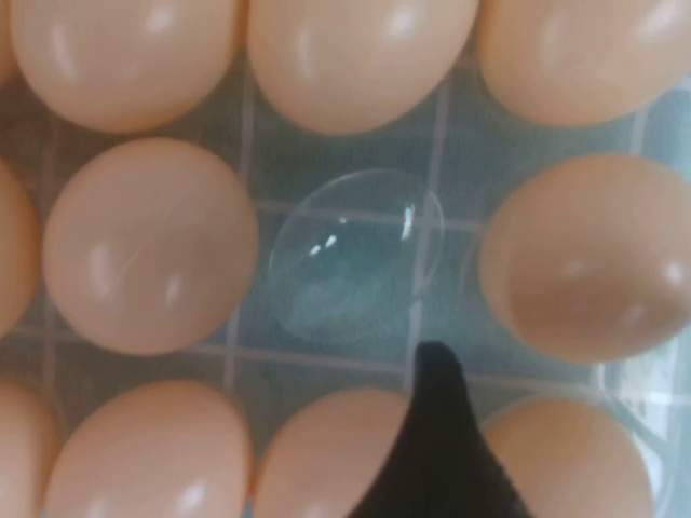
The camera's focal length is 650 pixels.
Input: Before the grasp: does the egg @ x=152, y=240 fit within a 20 millimetres grip aperture? True or false?
Output: False
Input: What's the depth of the egg @ x=152, y=240 in this frame? Answer in millimeters. A rough figure will do. Tell me briefly.
Output: 132 millimetres from the camera.
